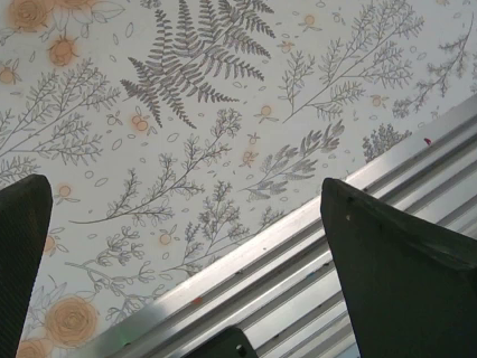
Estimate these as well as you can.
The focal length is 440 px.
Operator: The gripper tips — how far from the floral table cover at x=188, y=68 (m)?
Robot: 0.222 meters
